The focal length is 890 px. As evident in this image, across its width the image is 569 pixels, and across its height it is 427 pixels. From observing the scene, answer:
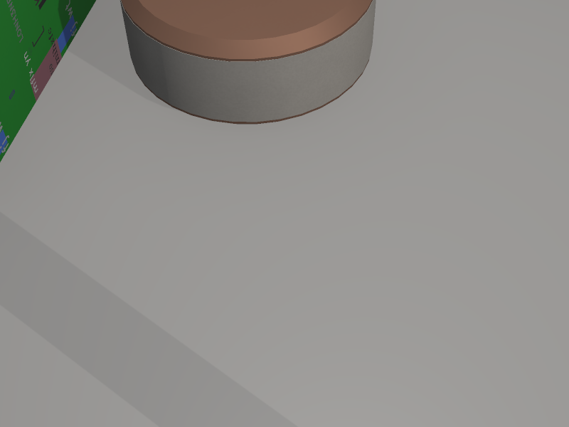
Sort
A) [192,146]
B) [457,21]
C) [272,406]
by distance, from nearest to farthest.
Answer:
[272,406] < [192,146] < [457,21]

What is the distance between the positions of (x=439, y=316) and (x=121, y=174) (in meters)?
0.108

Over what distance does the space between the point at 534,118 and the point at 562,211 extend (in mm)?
40

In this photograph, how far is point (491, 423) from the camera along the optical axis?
222mm

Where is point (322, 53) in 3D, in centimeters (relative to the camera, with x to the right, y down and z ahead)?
(1.2, -4.9, 27.2)

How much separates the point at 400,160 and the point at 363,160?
1.2cm

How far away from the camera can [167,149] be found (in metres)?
0.284

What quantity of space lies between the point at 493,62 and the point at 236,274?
0.125 meters

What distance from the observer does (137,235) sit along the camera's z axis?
26.2 centimetres

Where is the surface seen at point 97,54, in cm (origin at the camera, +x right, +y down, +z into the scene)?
(-6.6, -5.6, 31.5)

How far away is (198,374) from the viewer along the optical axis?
0.232 metres

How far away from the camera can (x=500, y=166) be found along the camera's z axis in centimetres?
27.8

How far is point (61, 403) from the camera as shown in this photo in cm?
22.7

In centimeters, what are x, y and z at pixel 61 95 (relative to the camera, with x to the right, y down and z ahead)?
(-7.6, -4.0, 30.1)

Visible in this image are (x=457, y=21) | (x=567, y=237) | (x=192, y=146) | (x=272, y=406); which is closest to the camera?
(x=272, y=406)

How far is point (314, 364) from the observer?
0.765 ft

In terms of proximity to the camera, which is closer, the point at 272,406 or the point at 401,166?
the point at 272,406

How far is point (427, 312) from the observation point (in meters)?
0.243

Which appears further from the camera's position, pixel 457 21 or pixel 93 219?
pixel 457 21

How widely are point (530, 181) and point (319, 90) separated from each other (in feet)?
0.235

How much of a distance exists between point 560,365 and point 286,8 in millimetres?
132

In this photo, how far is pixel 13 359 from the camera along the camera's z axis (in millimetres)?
235
